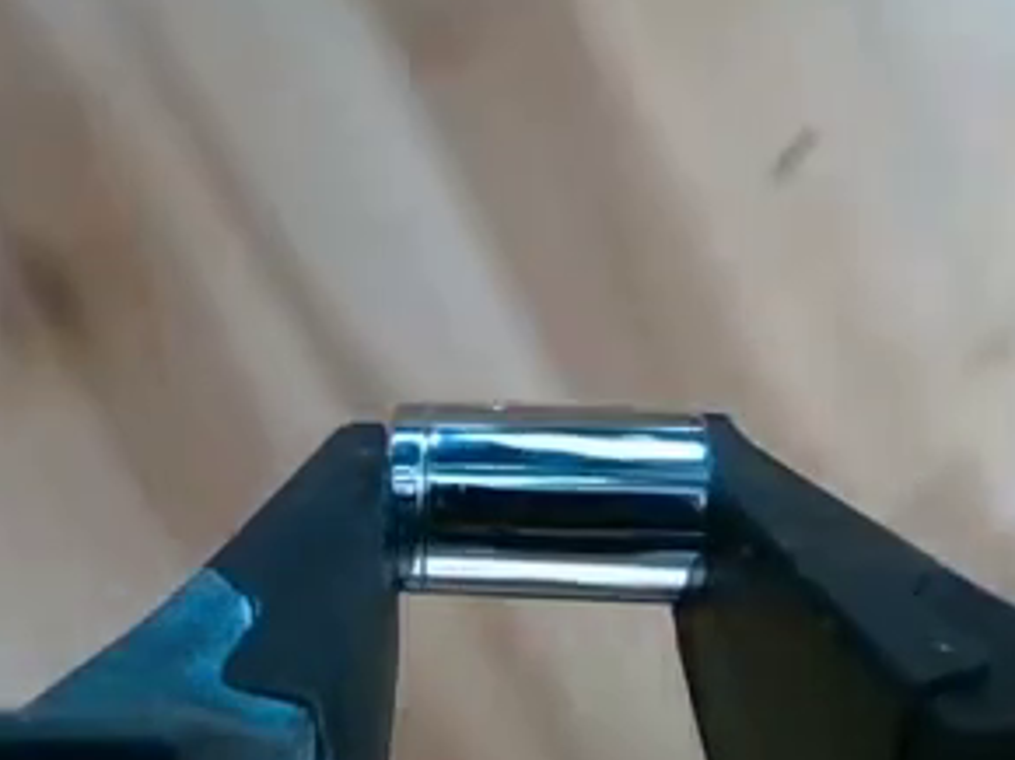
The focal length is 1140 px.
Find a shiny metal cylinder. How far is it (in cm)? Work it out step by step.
Location: (544, 495)
Opposite edges: (545, 597), (552, 408)
Size in the image = sqrt((552 - 545)^2 + (597 - 408)^2) = 189 px
Actual size ≈ 1.6 cm
Distance = focal length * actual size / size in the image = 1140 * 1.6 / 189 = 9.7 cm
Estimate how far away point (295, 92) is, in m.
0.22
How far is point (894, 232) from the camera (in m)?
0.27
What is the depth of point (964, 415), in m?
0.28
